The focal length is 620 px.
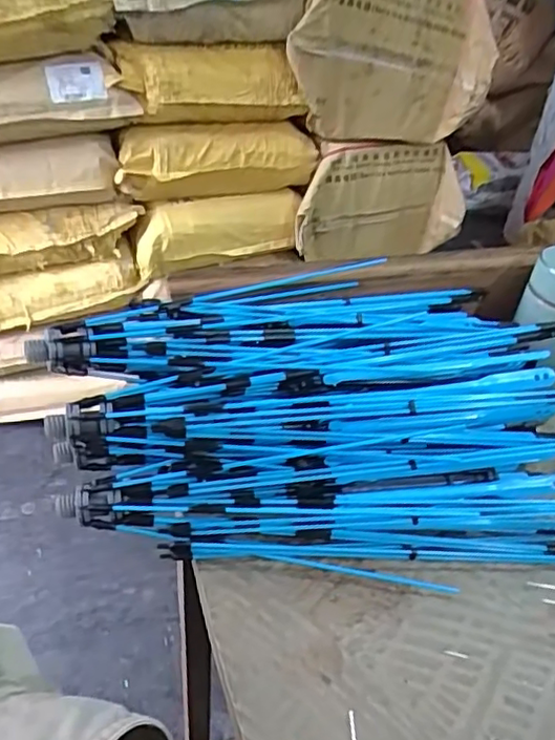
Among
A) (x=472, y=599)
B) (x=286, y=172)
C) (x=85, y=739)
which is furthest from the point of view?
(x=286, y=172)

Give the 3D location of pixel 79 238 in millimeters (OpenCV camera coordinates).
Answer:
(-419, -275, 1318)

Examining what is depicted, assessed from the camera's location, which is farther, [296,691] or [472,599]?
[472,599]

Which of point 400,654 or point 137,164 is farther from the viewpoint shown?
point 137,164

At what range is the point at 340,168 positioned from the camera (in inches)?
54.03

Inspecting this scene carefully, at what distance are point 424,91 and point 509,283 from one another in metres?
0.97

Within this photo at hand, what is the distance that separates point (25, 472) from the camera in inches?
54.25

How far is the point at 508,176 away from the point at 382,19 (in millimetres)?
1358

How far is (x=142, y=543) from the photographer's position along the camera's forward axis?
120.6cm

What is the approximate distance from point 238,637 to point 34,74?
1130 mm

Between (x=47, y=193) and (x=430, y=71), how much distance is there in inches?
31.55

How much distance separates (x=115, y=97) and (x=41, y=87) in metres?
0.13

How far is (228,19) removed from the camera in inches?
47.78

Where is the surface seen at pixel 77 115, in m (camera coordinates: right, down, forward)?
(-0.372, -0.468, 1.174)

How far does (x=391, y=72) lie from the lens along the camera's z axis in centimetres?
128.1

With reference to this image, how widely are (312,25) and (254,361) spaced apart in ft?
3.39

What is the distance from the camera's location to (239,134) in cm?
132.5

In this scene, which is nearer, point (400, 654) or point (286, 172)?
point (400, 654)

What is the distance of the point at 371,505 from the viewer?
37.1 centimetres

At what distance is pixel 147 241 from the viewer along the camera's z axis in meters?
1.36

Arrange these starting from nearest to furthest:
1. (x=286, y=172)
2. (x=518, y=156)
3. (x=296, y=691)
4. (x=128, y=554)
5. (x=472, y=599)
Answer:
(x=296, y=691), (x=472, y=599), (x=128, y=554), (x=286, y=172), (x=518, y=156)

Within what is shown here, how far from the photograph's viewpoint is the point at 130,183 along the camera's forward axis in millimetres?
1268

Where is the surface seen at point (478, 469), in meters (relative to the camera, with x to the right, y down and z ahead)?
(0.121, 0.061, 0.377)
